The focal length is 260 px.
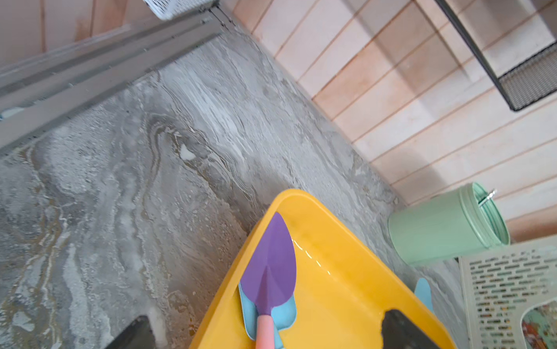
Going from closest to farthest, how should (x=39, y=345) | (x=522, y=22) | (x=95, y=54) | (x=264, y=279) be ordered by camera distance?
(x=39, y=345) → (x=264, y=279) → (x=95, y=54) → (x=522, y=22)

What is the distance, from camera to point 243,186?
1.190 feet

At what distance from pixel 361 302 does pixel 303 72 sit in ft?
1.371

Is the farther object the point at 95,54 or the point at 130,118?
the point at 95,54

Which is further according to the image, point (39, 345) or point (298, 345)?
point (298, 345)

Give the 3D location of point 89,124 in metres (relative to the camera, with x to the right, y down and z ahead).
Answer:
(-0.203, -0.050, 0.275)

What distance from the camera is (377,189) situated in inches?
22.54

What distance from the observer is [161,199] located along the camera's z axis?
0.287m

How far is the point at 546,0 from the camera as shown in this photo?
38.1 cm

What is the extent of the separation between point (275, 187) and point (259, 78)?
0.693 feet

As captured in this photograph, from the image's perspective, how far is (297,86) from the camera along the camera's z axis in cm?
56.4

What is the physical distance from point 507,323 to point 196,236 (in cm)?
59.6

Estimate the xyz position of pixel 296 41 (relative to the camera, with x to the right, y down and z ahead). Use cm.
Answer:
(3.5, -24.9, 52.9)

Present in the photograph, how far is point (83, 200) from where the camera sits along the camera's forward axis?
9.60 inches

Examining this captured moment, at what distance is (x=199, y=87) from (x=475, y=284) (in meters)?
0.681

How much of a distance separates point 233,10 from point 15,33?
37.2 cm

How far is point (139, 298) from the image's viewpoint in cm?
23.8

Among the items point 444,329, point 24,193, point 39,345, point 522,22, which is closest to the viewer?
point 39,345

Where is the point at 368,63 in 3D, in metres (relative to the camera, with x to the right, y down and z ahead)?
(0.169, -0.197, 0.506)

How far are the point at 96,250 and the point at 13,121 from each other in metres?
0.143

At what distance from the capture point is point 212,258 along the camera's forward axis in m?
0.295

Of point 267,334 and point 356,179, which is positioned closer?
point 267,334

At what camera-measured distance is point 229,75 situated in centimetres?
44.4
